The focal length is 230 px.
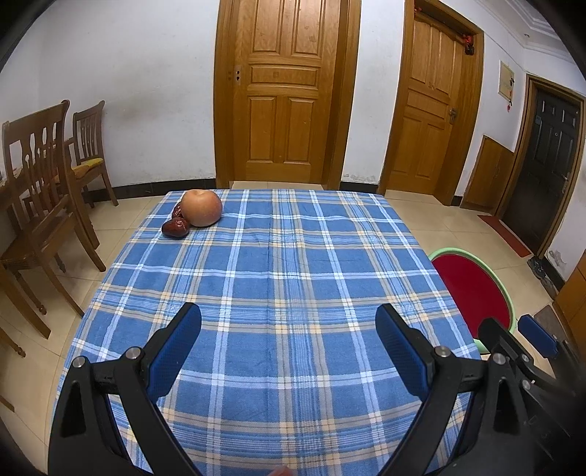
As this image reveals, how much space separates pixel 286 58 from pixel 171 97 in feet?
2.914

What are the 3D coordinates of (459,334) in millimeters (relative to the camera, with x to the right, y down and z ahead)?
(232, 126, 226)

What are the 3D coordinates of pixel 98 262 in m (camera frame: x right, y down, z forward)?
(-1.058, 0.112, 0.906)

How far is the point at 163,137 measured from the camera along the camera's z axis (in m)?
1.351

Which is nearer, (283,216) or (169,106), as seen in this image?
(283,216)

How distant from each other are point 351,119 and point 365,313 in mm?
1556

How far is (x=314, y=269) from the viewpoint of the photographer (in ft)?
1.044

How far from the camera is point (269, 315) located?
253 mm

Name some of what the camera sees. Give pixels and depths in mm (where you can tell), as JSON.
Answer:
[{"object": "blue plaid tablecloth", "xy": [278, 278], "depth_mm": 300}, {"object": "cabinet", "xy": [571, 297]}, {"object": "apple", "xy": [201, 208], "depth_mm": 353}]

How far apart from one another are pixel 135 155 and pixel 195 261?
169.3 cm

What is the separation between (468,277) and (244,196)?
21.51 inches

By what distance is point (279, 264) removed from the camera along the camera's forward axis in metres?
0.321

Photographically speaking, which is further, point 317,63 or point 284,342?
point 317,63

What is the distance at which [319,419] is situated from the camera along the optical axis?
0.158m

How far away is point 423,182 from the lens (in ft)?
6.561

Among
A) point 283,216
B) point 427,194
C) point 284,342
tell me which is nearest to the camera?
point 284,342

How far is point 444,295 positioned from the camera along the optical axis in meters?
0.284

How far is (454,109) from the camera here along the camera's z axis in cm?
148.3
